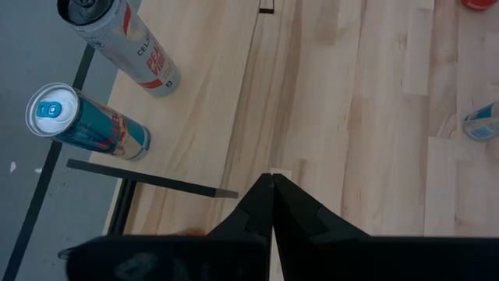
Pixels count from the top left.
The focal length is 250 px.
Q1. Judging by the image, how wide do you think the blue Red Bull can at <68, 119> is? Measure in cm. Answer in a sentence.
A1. I'd say 5.0 cm.

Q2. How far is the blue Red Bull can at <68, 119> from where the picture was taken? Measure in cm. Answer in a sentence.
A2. It's roughly 22.3 cm from the lens.

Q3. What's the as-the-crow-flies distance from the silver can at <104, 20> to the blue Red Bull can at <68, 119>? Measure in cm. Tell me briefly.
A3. Approximately 9.4 cm.

